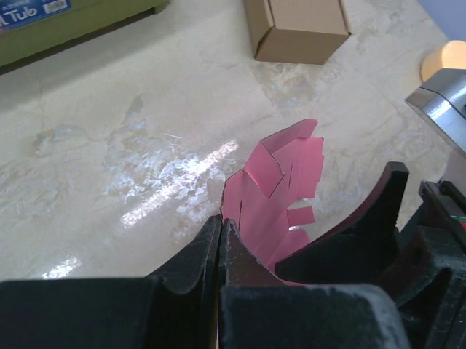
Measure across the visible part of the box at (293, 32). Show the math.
Actual size ≈ 12.6 cm
Opposite edges: (250, 32), (349, 32)
Apparent size = 349 - 250 = 99 px
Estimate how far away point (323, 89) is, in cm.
39.9
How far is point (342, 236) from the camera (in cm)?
19.9
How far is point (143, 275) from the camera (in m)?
0.28
